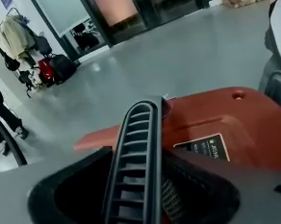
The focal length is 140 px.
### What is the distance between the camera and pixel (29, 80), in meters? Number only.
2.432

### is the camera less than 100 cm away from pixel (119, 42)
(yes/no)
No

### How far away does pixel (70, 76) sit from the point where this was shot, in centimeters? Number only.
226.0

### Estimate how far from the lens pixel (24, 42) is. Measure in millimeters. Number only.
1716

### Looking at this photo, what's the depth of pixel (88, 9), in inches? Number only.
73.3

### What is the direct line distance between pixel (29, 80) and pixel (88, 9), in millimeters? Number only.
1868

